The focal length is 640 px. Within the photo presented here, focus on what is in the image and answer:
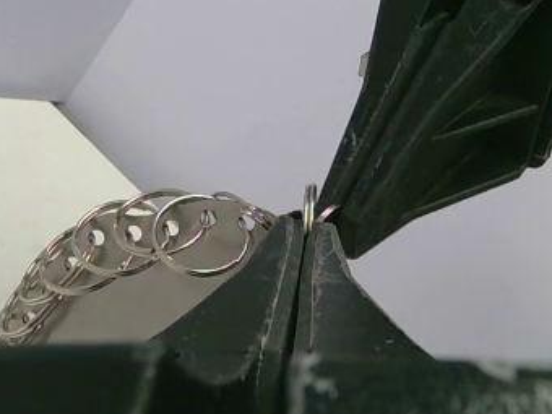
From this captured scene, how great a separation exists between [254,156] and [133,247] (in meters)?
0.694

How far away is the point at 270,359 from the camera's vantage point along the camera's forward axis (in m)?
0.074

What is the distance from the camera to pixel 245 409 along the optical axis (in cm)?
5.1

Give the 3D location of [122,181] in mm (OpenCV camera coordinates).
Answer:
(-200, -35, 857)

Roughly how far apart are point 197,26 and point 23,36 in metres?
0.219

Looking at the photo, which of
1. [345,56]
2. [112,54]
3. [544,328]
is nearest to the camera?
[544,328]

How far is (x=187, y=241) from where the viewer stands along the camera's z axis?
165 millimetres

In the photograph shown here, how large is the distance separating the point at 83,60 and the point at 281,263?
881 mm

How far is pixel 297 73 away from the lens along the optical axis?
822mm

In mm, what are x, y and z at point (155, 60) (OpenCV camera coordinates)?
(-168, -205, 898)

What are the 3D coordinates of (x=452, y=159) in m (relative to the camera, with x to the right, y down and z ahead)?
(0.052, -0.014, 0.186)

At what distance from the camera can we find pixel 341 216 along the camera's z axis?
0.164 metres

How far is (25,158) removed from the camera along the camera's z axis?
29.46 inches

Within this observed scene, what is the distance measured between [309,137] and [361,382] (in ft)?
2.620

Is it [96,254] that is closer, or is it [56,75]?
[96,254]

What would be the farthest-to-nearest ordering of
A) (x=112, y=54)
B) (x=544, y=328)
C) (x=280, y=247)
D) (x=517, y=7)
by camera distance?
1. (x=112, y=54)
2. (x=544, y=328)
3. (x=517, y=7)
4. (x=280, y=247)

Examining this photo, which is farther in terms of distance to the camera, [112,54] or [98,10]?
[112,54]

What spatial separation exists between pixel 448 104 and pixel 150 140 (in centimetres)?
78.7

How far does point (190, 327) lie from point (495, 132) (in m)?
0.140

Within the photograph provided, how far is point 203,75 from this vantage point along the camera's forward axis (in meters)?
0.872

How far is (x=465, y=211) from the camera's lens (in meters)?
0.757

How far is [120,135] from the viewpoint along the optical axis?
0.930 m

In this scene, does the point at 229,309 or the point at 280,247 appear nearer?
the point at 229,309
